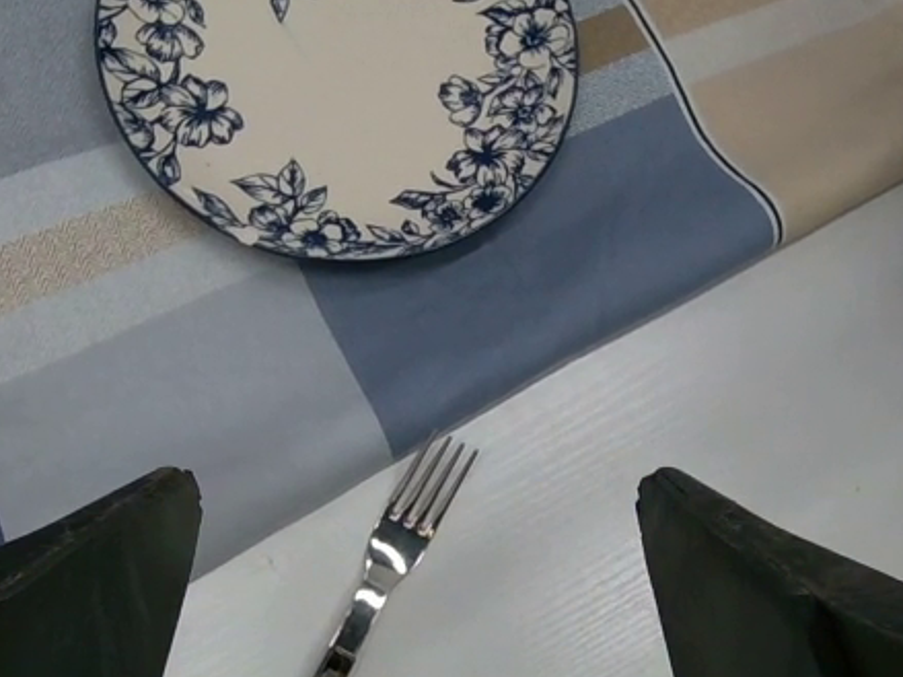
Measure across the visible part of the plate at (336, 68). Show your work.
Real span ≈ 21.0 cm
Edge pixels: (101, 75), (574, 75)
Span in pixels = 574 − 101 = 473 px
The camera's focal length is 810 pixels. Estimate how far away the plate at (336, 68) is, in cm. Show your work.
Depth = focal length × real span / span in pixels = 810 × 21.0 / 473 = 36.0 cm
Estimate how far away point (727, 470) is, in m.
0.379
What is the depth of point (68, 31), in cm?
35.4
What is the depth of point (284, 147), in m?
0.361
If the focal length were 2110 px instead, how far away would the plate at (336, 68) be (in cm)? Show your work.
Depth = focal length × real span / span in pixels = 2110 × 21.0 / 473 = 93.7 cm
